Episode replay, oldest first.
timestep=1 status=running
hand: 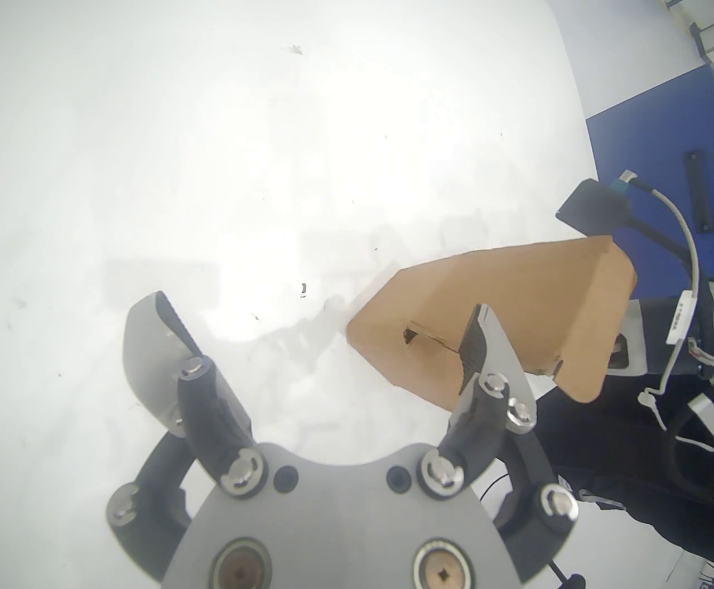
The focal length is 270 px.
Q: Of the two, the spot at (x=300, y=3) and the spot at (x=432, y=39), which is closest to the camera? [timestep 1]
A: the spot at (x=300, y=3)
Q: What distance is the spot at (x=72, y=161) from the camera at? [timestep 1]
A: 16.2cm
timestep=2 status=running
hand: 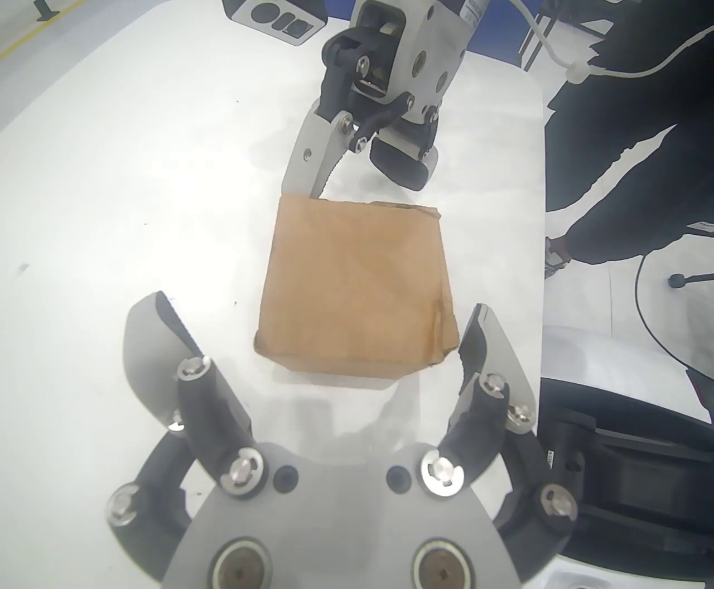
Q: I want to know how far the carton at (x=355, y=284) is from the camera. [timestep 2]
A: 11.9cm
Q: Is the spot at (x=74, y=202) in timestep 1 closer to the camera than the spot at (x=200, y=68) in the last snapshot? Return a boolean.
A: true
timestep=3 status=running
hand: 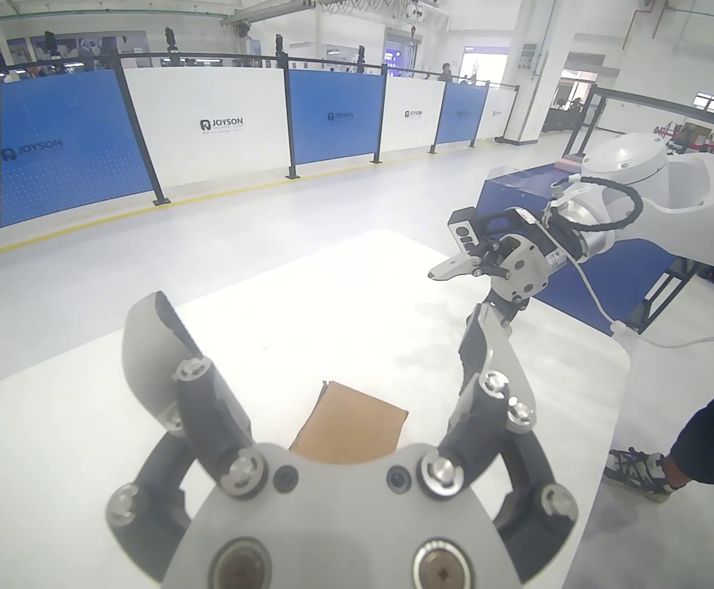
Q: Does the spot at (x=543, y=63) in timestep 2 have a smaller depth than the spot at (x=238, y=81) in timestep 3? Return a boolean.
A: true
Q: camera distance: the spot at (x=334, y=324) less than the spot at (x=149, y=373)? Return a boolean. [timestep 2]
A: false
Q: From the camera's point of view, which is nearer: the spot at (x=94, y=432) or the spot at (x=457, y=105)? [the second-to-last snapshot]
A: the spot at (x=94, y=432)
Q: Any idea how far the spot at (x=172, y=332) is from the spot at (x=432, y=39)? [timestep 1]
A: 38.8cm
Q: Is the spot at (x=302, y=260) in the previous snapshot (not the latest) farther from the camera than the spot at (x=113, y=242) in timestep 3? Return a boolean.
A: false
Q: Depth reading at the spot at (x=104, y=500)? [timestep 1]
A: 16.2cm
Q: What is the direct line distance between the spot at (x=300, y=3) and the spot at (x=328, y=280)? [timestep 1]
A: 25.2cm
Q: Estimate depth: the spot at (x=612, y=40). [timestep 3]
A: 413.5cm
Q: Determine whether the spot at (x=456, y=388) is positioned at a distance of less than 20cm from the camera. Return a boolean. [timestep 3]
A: false
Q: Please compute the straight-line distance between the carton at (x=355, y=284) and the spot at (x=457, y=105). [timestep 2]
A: 30.3cm
